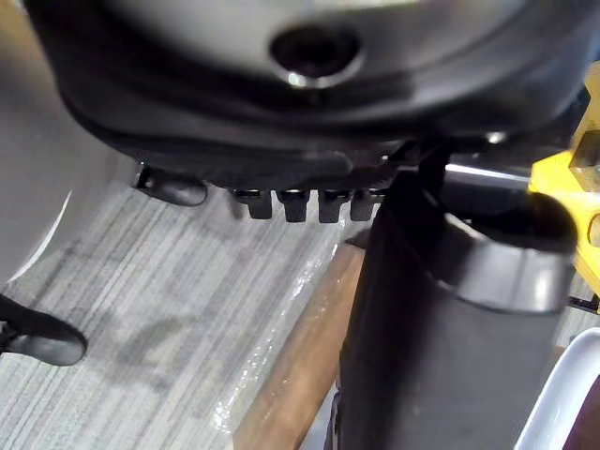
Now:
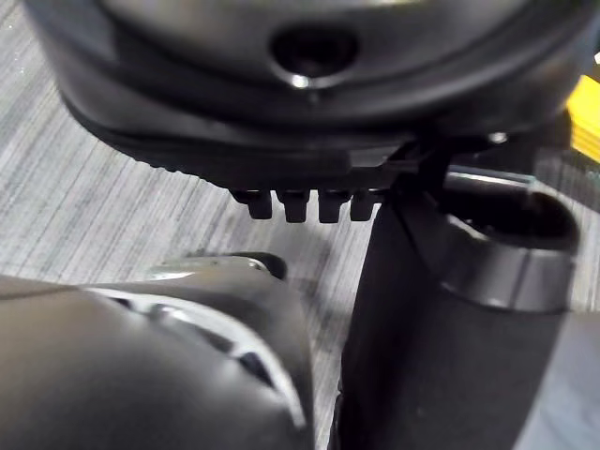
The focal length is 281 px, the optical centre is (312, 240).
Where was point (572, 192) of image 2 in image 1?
hidden
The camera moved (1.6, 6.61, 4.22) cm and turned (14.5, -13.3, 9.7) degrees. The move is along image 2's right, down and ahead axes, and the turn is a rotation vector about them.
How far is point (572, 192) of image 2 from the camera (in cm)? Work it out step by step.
Same point in image 1: hidden, so can't triangulate
Depth ≈ 69.6 cm
